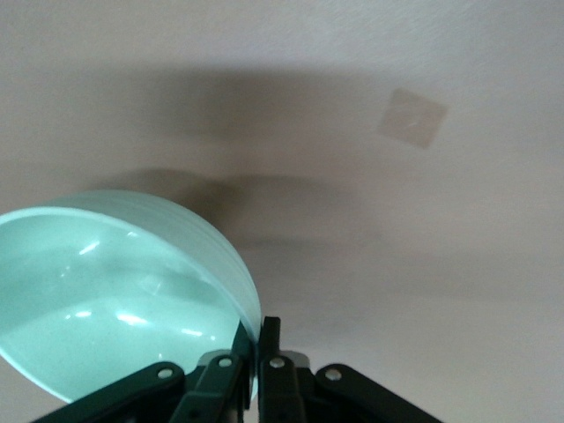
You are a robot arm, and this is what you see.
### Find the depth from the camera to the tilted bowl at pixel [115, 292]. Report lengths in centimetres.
Close to 18.4 centimetres.

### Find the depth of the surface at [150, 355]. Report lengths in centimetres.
Close to 18.8 centimetres.

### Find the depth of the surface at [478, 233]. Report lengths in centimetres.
Close to 20.1 centimetres.

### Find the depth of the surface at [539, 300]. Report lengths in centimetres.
Close to 21.9 centimetres.

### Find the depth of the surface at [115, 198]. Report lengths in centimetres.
Close to 13.1 centimetres.

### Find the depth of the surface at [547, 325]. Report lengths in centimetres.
Close to 22.8 centimetres.

